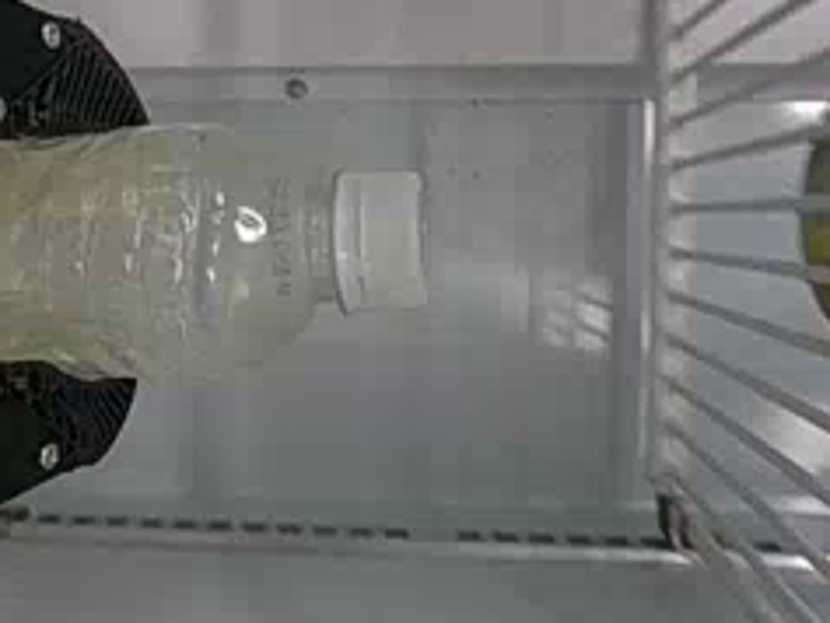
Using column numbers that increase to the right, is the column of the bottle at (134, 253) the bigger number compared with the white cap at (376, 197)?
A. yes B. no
B

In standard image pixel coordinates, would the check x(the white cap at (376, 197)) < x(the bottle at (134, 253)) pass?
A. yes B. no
B

